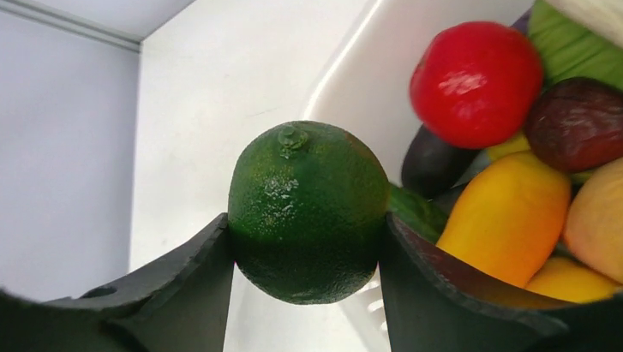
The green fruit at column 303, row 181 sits 11 cm from the camera.
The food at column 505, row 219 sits 20 cm from the camera.
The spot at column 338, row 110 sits 25 cm from the camera.
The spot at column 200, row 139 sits 62 cm from the camera.
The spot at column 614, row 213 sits 17 cm from the camera.
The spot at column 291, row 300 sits 13 cm from the camera.
